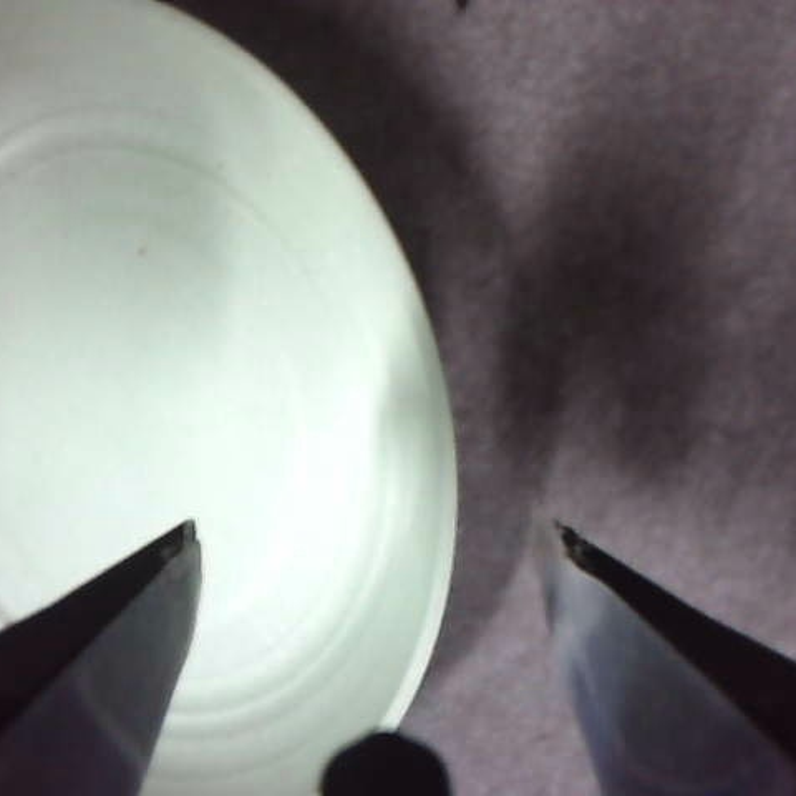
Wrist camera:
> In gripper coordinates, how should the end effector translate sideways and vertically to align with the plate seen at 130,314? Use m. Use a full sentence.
The sideways and vertical offset from the gripper's axis to the plate seen at 130,314 is 0.058 m left and 0.026 m up.
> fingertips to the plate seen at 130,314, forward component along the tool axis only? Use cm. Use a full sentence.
The gripper's remaining advance to be level with the plate seen at 130,314 is 5.8 cm.
